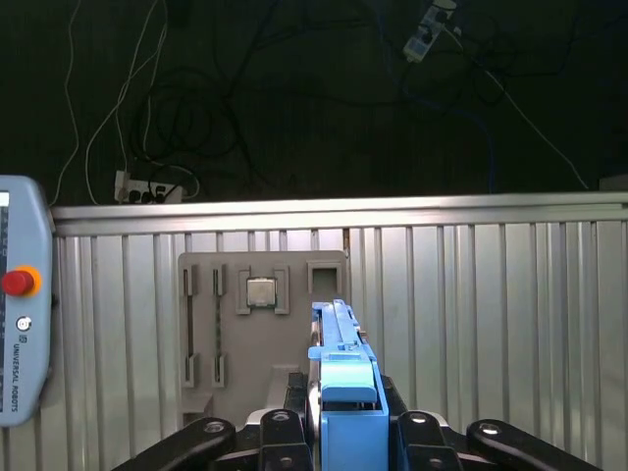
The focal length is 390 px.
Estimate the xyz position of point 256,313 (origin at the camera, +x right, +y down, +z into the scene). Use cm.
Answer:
(-7.0, 8.9, 47.6)

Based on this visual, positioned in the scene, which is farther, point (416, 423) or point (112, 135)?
point (112, 135)

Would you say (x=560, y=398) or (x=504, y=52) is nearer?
(x=560, y=398)

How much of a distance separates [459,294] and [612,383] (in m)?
0.23

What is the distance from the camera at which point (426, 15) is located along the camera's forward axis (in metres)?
1.31

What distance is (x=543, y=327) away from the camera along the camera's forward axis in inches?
19.38

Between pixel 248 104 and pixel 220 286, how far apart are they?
100.1 cm

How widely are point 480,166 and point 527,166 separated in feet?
0.55

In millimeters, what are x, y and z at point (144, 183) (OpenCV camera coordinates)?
(-561, -188, 1279)

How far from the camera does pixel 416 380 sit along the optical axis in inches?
19.24

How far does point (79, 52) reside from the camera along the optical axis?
1.31 m

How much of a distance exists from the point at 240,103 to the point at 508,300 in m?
1.10

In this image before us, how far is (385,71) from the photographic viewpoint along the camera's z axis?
1.32 meters

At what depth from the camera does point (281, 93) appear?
131.1 cm

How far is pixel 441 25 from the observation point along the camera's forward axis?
131.7 centimetres

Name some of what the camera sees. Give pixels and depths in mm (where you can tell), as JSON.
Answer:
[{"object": "disk", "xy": [344, 344]}, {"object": "bench", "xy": [491, 293], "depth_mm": 491}]

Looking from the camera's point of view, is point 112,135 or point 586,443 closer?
point 586,443

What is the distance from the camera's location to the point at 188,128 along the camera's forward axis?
1.31 meters
